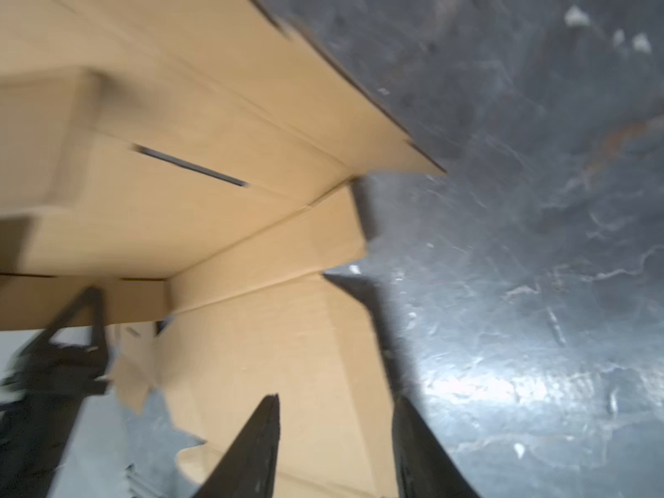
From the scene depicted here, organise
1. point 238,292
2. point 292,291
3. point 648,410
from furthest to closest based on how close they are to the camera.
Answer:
point 238,292 → point 292,291 → point 648,410

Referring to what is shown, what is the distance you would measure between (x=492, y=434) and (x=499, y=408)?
0.053ft

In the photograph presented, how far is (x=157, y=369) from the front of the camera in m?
0.450

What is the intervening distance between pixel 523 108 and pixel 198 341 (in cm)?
37.6

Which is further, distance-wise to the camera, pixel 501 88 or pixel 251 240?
pixel 251 240

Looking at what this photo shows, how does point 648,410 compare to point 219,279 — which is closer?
point 648,410

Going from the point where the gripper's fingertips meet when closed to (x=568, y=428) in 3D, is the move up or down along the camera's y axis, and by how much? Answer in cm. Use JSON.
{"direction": "down", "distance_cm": 2.8}

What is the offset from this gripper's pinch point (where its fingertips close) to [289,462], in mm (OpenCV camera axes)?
(-40, 137, 168)

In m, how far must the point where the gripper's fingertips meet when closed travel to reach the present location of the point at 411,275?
0.094

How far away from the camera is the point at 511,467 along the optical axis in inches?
5.73

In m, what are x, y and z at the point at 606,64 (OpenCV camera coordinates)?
(0.107, -0.067, 0.108)

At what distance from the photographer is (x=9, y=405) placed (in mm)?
240

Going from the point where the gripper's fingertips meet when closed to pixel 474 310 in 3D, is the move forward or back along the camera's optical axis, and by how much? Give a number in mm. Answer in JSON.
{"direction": "forward", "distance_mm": 54}

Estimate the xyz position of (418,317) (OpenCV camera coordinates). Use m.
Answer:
(0.052, 0.039, 0.168)

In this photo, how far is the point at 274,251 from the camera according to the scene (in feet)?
0.776

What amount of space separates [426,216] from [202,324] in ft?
0.955

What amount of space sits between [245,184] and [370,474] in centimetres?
21.1

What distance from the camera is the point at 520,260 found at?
0.435 ft

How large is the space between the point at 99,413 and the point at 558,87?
932mm

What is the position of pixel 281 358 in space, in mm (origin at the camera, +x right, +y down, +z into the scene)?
(-46, 92, 250)

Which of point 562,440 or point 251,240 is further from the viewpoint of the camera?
point 251,240

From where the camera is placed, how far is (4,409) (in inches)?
9.41

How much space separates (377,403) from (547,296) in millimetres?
123

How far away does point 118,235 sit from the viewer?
21.4cm

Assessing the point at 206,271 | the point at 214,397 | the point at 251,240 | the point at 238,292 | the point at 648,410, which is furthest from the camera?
the point at 214,397

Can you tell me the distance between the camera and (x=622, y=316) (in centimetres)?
11.3

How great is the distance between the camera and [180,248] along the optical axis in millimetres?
260
